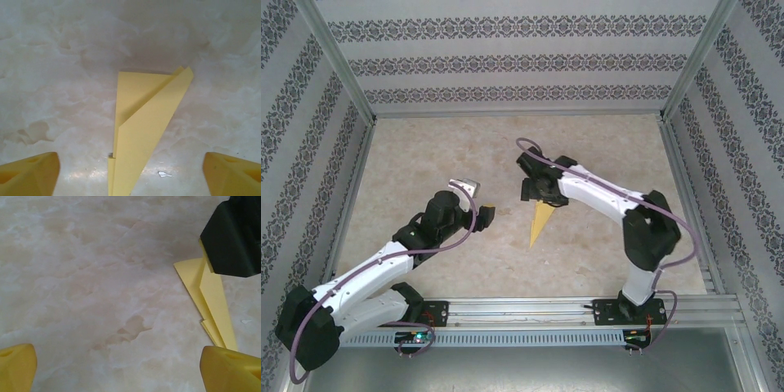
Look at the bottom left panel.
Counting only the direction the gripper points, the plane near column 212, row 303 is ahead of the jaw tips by 18 centimeters.
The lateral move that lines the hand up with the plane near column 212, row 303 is 13 centimeters to the right.
